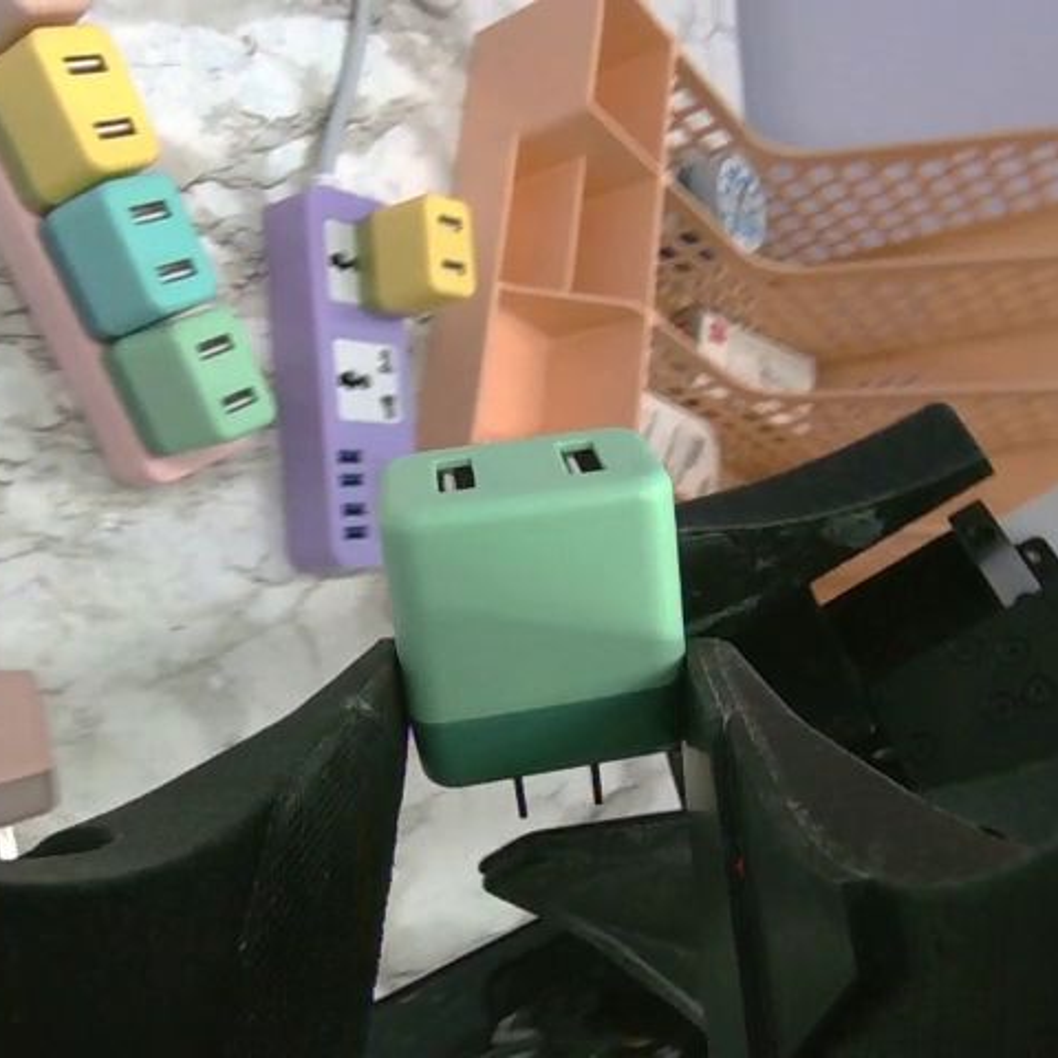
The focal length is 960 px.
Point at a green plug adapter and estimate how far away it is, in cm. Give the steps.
Location: (534, 607)
Edge pixels: (516, 441), (563, 768)
Span in pixels = sqrt((563 - 516)**2 + (768 - 441)**2) = 330 px
Real span ~ 4.7 cm
Distance from the camera = focal length * real span / span in pixels = 960 * 4.7 / 330 = 13.7 cm
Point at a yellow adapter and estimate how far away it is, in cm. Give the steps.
Location: (419, 247)
Edge pixels: (357, 261), (473, 250)
Span in pixels = sqrt((473 - 357)**2 + (261 - 250)**2) = 117 px
Real span ~ 5.0 cm
Distance from the camera = focal length * real span / span in pixels = 960 * 5.0 / 117 = 41.0 cm
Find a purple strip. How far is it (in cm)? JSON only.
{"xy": [344, 422], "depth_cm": 39.1}
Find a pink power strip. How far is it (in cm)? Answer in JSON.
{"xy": [23, 247], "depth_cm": 30.5}
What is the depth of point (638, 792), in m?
0.591
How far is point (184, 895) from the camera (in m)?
0.062
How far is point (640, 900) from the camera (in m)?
0.149
